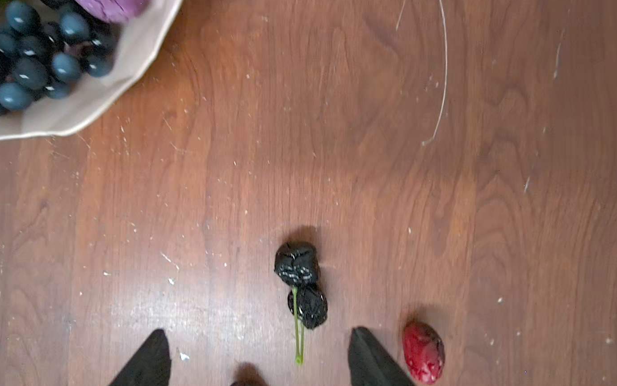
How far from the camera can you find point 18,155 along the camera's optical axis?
0.733 feet

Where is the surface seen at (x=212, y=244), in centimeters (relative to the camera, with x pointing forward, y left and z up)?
(23.2, 7.7, -3.8)

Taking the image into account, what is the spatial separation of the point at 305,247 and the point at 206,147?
10.5cm

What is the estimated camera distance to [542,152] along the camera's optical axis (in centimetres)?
23.5

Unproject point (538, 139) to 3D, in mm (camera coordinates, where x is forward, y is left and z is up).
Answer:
(235, -156, 36)

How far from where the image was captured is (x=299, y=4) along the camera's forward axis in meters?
0.224

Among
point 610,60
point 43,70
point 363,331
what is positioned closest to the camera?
point 363,331

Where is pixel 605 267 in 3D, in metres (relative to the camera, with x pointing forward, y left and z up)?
(0.240, -0.195, -0.046)

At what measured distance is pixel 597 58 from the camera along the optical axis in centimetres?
23.3

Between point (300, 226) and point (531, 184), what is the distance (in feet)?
0.534

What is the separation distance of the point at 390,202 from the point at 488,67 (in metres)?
0.112

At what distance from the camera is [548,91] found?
0.767ft

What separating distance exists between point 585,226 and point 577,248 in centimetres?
1.5

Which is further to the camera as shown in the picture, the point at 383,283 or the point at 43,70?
the point at 383,283

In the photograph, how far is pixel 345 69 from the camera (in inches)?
8.98

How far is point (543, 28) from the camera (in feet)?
0.759

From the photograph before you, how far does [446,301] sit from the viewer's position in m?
0.239

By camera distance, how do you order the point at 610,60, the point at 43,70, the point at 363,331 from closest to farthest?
the point at 363,331, the point at 43,70, the point at 610,60

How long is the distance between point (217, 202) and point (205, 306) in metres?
0.078

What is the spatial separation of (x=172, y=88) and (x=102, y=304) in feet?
0.582

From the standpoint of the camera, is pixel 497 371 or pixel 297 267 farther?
pixel 497 371

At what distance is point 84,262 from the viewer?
0.230 meters
